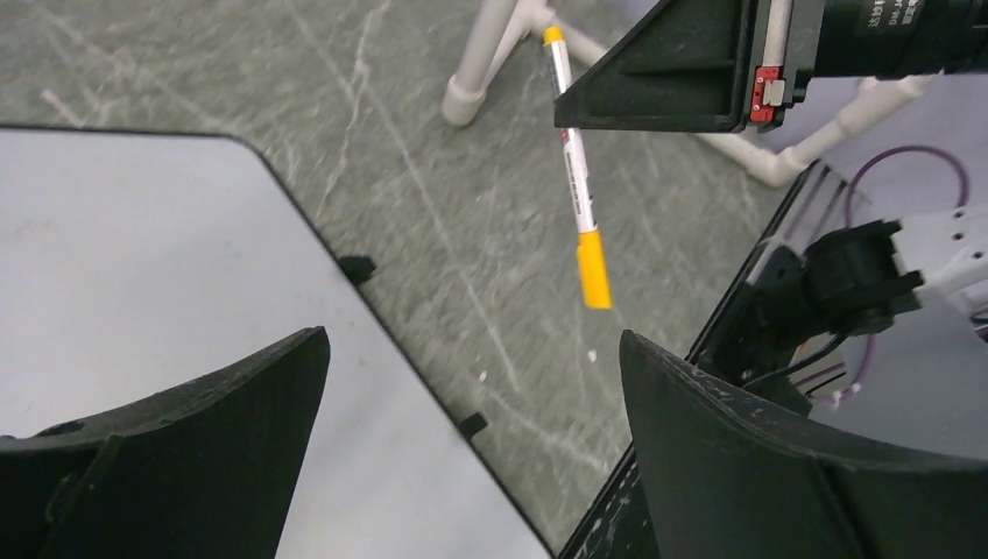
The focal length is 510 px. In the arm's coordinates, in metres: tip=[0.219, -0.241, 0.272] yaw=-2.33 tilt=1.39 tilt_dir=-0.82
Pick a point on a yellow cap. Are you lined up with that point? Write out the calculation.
Yellow cap: pixel (591, 264)
Where the gripper would land if lowered vertically: (384, 450)
Offset right in the image ≈ 0.075 m
Offset up in the image ≈ 0.070 m
Image right, in the arm's axes = (cos(yaw), sin(yaw)) = (cos(-2.33), sin(-2.33)) = (-0.688, -0.725)
Image up, in the arm's axes = (-sin(yaw), cos(yaw)) = (0.725, -0.688)
Move = offset right × image right + offset up × image up = 0.075 × (-0.688, -0.725) + 0.070 × (0.725, -0.688) = (-0.001, -0.103) m
Goal = tip + move = (0.219, -0.241) + (-0.001, -0.103) = (0.218, -0.344) m
Length of the move = √((-0.001)² + (-0.103)²) = 0.103 m
Lined up (within 0.02 m)? 0.103 ≥ 0.02, so no
